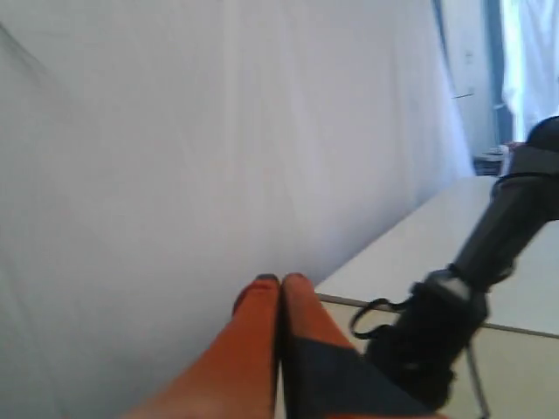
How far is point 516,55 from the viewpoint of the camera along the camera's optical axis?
2.89 m

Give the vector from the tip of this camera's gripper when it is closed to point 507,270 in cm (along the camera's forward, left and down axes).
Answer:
(34.8, -24.5, 5.4)

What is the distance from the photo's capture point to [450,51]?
300.5cm

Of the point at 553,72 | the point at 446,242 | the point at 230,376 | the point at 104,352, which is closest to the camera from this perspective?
the point at 230,376

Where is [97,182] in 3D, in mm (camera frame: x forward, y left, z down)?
(786, 328, -13)

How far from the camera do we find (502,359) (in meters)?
0.75

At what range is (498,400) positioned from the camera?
2.161 ft

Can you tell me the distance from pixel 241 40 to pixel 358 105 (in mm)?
540

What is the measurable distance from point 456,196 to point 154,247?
1345mm

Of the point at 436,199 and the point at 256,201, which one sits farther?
the point at 436,199

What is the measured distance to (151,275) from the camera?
875mm

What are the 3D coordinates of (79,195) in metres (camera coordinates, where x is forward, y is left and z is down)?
(0.765, 0.350, 0.010)

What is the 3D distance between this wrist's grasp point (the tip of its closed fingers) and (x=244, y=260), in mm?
955

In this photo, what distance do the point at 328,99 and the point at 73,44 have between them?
0.75 m

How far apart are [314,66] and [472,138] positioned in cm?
253.6

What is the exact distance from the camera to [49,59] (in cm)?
71.3

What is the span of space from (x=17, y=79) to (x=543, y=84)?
3107mm

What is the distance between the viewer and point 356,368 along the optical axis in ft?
0.24

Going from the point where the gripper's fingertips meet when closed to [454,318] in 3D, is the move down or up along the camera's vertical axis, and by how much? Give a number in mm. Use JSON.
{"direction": "down", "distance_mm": 103}

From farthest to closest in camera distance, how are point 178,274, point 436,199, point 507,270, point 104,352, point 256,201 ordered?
point 436,199, point 256,201, point 178,274, point 104,352, point 507,270

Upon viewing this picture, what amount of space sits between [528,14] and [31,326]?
3197 mm

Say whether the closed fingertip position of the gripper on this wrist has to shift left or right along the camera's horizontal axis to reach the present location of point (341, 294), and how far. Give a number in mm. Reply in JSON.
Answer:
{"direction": "right", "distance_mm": 157}

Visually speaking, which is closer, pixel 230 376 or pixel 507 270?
pixel 230 376

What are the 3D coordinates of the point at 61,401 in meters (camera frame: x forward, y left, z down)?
(0.754, 0.376, 0.367)

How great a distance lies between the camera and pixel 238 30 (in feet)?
3.31

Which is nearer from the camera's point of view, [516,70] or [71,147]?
[71,147]

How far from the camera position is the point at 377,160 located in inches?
60.07
